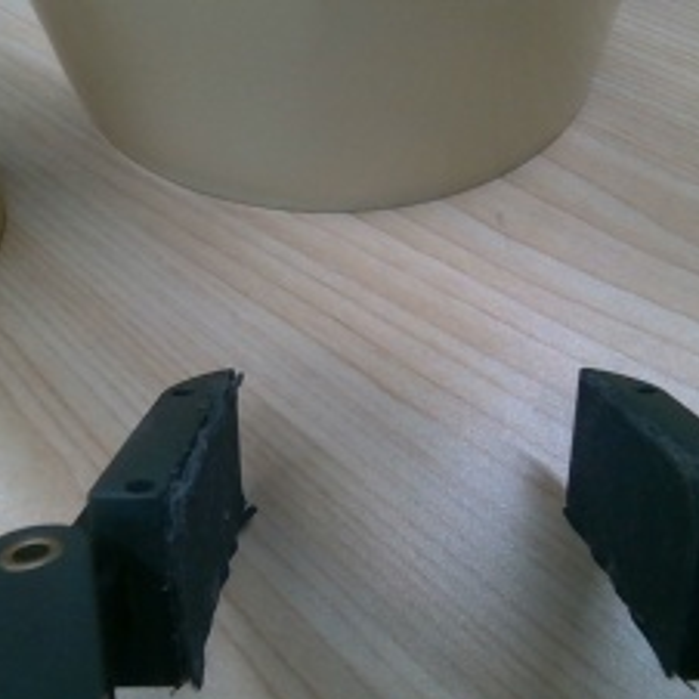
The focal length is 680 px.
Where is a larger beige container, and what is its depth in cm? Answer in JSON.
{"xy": [295, 103], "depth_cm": 12.1}
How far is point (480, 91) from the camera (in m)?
0.13
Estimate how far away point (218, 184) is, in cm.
14.1
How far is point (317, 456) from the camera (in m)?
0.11
